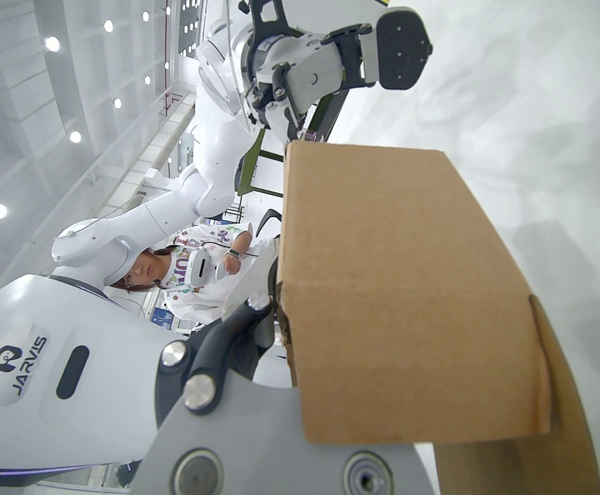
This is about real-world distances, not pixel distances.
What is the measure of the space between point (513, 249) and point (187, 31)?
25.424 feet

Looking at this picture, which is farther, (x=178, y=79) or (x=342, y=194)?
(x=178, y=79)

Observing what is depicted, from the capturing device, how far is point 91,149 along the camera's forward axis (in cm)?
433.2

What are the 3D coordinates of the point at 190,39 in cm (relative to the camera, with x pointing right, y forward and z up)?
(-262.7, 540.3, 496.3)

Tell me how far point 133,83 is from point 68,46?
1.75 metres

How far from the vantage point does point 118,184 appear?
5106mm

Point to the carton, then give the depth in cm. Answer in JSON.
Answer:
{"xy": [399, 291], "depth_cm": 6.0}

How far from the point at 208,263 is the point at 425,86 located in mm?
872

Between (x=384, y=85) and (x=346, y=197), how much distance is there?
168 millimetres

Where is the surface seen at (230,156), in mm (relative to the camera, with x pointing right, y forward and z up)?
(-115, 406, 143)

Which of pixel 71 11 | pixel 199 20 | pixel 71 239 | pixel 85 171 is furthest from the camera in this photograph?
pixel 199 20

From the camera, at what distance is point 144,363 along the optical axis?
13.99 inches

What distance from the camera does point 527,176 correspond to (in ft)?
0.52

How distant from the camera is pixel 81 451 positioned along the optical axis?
0.863 feet

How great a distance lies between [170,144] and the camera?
5.72m

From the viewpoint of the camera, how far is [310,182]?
90 mm

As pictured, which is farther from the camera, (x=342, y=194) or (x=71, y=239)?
(x=71, y=239)

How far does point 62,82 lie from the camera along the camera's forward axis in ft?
11.02
